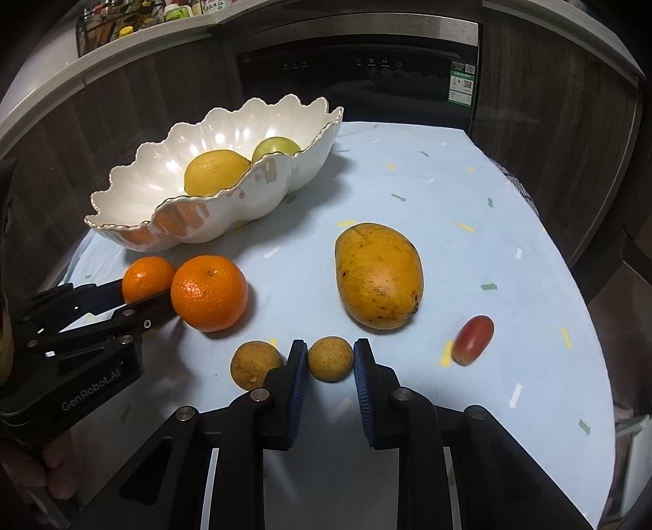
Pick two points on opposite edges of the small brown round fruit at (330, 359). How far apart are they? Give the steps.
Physical size ≈ 2.2 cm
Endpoints: (330, 336), (330, 382)
Apparent size = 382 - 336 = 46 px
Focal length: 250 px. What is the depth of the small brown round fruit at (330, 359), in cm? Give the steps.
Depth = focal length × physical size / apparent size = 250 × 2.2 / 46 = 12.0 cm
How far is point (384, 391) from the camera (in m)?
0.08
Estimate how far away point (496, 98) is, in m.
0.27
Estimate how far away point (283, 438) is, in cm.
6.1
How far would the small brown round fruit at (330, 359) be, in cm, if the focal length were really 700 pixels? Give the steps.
Depth = focal length × physical size / apparent size = 700 × 2.2 / 46 = 33.5 cm
